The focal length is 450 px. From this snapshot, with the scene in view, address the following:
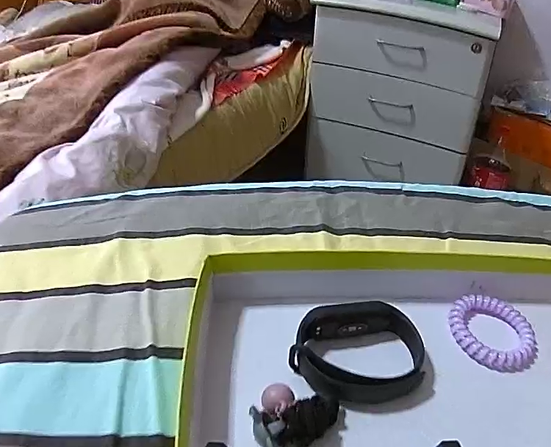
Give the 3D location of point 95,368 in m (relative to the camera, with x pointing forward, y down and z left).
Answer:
(0.215, 0.071, 0.096)

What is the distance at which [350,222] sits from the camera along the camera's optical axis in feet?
1.044

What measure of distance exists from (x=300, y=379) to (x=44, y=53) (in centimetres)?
107.6

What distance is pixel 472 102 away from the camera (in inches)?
34.80

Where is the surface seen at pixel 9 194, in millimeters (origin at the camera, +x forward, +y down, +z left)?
(467, -52, 310)

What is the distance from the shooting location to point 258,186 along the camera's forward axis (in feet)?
1.168

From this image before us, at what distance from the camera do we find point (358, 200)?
0.341m

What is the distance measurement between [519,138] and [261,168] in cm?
67.2

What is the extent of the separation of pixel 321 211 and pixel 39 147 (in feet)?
1.451

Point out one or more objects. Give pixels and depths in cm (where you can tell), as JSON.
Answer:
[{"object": "pink bead", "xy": [278, 397], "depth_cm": 18.2}, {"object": "striped cloth", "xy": [43, 344], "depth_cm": 22.8}, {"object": "purple spiral hair tie", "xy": [493, 333]}, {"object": "black wristband", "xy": [359, 351], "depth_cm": 22.1}]

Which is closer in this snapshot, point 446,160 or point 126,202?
point 126,202

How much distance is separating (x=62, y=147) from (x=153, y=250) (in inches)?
14.25

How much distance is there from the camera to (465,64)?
2.784 feet

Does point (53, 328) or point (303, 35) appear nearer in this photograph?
point (53, 328)

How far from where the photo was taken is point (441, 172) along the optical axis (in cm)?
100.1

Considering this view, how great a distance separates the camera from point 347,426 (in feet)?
0.610

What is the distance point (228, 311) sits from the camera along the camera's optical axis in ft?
0.802

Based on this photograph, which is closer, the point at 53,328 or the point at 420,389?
the point at 420,389
